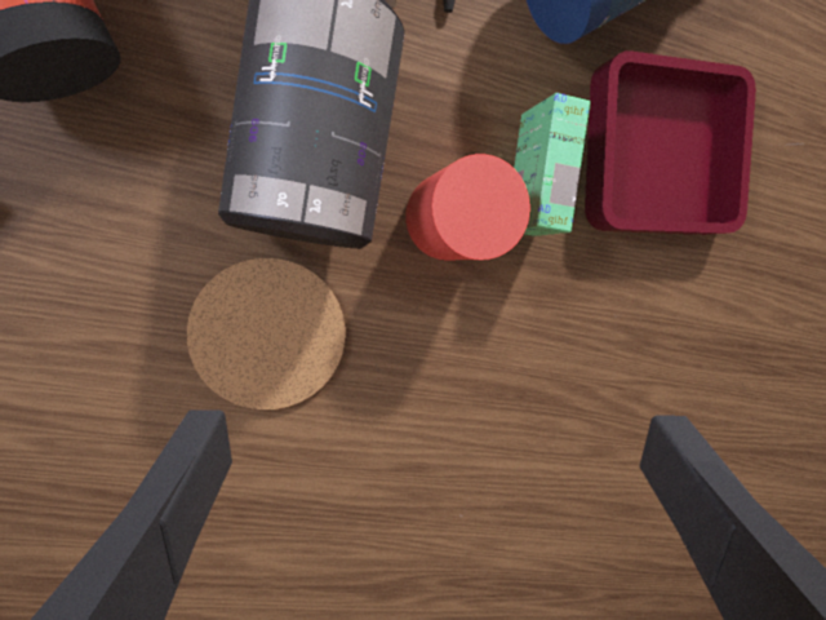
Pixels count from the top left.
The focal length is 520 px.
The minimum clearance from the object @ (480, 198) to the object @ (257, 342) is 57 mm.
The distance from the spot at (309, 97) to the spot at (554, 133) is 135 mm.
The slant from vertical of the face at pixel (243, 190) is 47 deg.
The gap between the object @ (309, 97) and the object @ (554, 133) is 85 mm.
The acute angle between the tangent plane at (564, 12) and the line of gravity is 0 deg.
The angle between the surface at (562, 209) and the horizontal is 0 deg.
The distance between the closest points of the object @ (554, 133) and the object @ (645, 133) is 26 mm.
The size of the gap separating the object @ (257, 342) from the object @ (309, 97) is 12 mm.
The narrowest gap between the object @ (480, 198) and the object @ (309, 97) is 24 mm.
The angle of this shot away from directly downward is 15 deg.
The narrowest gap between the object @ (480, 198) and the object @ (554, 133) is 13 mm.
